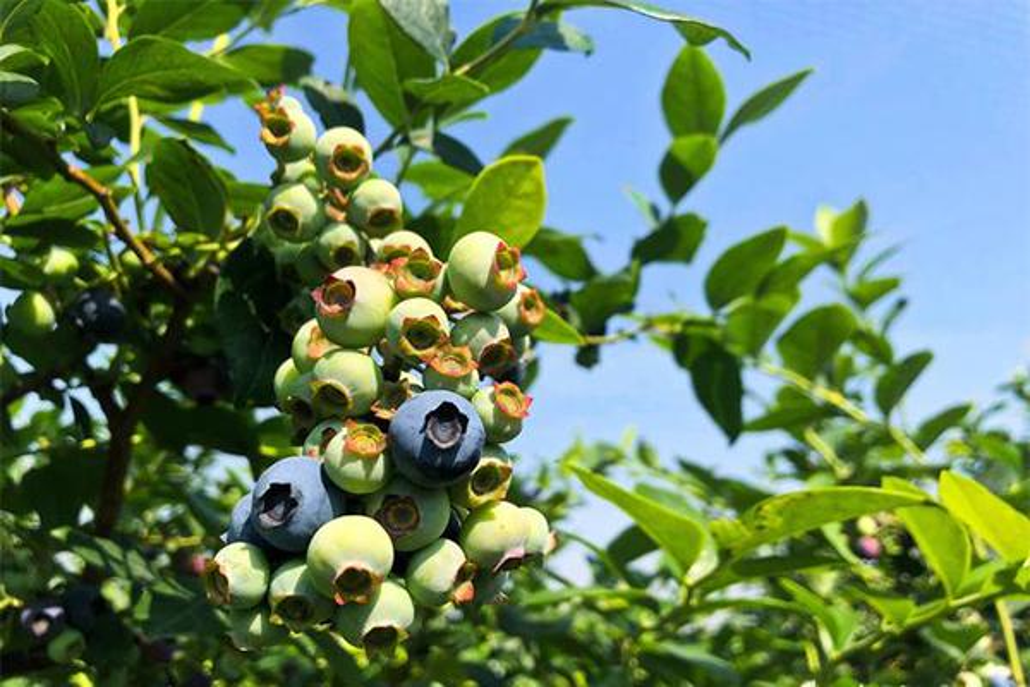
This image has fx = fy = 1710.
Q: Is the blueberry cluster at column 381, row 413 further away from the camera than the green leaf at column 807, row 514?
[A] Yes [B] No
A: B
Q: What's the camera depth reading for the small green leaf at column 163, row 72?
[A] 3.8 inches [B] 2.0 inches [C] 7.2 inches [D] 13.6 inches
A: D
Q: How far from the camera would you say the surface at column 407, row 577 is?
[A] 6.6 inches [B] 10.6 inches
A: B
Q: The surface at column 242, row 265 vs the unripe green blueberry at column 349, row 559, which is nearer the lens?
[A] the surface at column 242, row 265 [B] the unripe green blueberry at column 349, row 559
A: B
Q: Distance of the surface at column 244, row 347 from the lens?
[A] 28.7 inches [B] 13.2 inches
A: B
